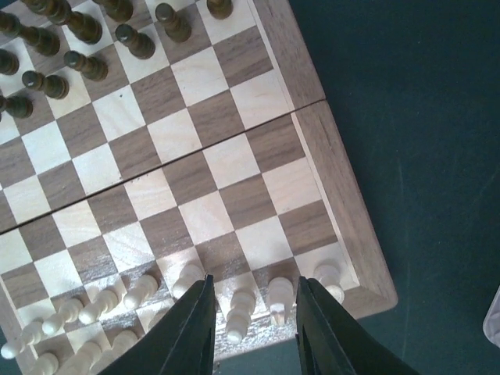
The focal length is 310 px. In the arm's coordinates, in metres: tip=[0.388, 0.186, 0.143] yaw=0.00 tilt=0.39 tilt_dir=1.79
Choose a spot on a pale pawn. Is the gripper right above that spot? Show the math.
Pale pawn: at (146, 285)
Going straight down, the gripper lands at: (268, 226)
Offset right in the image ≈ -0.083 m
Offset up in the image ≈ -0.041 m
Image right, in the arm's axes = (cos(yaw), sin(yaw)) = (cos(0.00), sin(0.00)) = (1.000, 0.000)
Image up, in the arm's axes = (-sin(yaw), cos(yaw)) = (0.000, 1.000)
Move = offset right × image right + offset up × image up = -0.083 × (1.000, 0.000) + (-0.041) × (0.000, 1.000) = (-0.083, -0.041) m
Target = tip + move = (0.388, 0.186) + (-0.083, -0.041) = (0.305, 0.145) m
Length of the move = √((-0.083)² + (-0.041)²) = 0.093 m
Lined up (within 0.02 m)? 0.093 ≥ 0.02, so no
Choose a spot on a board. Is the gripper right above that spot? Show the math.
Board: at (205, 158)
Going straight down, the gripper lands at: (268, 226)
Offset right in the image ≈ -0.041 m
Offset up in the image ≈ 0.045 m
Image right, in the arm's axes = (cos(yaw), sin(yaw)) = (cos(0.00), sin(0.00)) = (1.000, 0.000)
Image up, in the arm's axes = (-sin(yaw), cos(yaw)) = (0.000, 1.000)
Move = offset right × image right + offset up × image up = -0.041 × (1.000, 0.000) + 0.045 × (0.000, 1.000) = (-0.041, 0.045) m
Target = tip + move = (0.388, 0.186) + (-0.041, 0.045) = (0.347, 0.231) m
Length of the move = √((-0.041)² + 0.045²) = 0.061 m
Lined up (within 0.02 m)? 0.061 ≥ 0.02, so no
